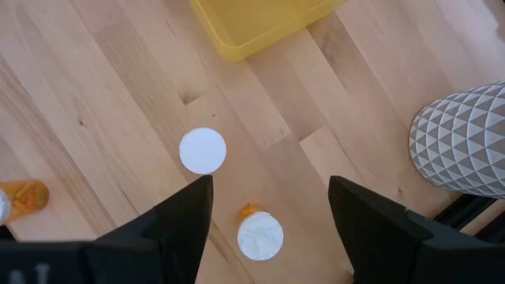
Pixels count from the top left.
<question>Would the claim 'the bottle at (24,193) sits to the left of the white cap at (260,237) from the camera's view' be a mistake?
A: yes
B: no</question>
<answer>B: no</answer>
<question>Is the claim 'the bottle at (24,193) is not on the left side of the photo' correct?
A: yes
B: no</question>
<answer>B: no</answer>
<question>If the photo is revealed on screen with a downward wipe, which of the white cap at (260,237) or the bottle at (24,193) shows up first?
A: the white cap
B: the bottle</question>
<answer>B: the bottle</answer>
